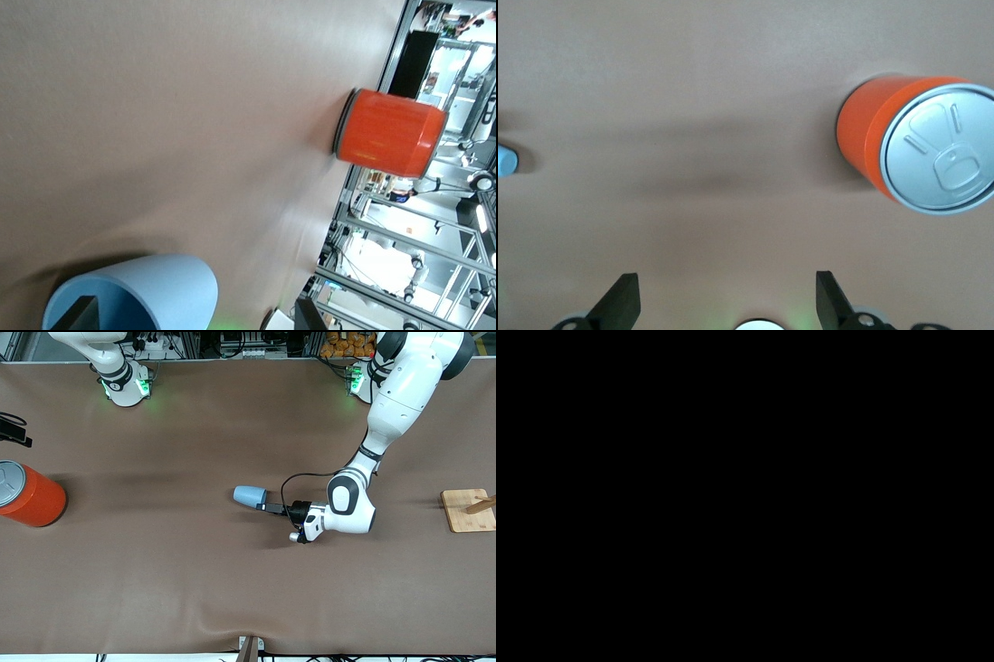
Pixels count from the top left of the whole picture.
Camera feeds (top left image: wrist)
the cup seen at (164, 314) horizontal side vs hand: left
approach-axis distance from the jaw tips to the cup seen at (164, 314): 1.7 cm
